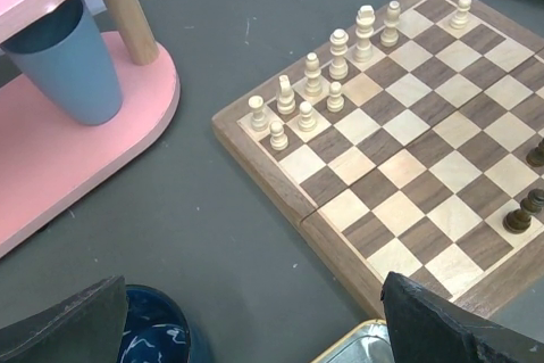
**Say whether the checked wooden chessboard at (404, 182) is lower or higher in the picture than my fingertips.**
In the picture, the checked wooden chessboard at (404, 182) appears higher than the fingertips.

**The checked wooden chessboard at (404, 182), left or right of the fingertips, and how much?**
About 12.5 cm right, I think.

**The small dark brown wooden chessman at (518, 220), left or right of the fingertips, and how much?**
About 19.6 cm right, I think.

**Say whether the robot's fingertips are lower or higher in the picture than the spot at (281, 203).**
In the picture, the robot's fingertips appear lower than the spot at (281, 203).

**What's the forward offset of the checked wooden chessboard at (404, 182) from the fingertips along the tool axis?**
18.4 cm forward.

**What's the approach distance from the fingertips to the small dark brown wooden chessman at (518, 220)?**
13.5 cm along the approach axis.

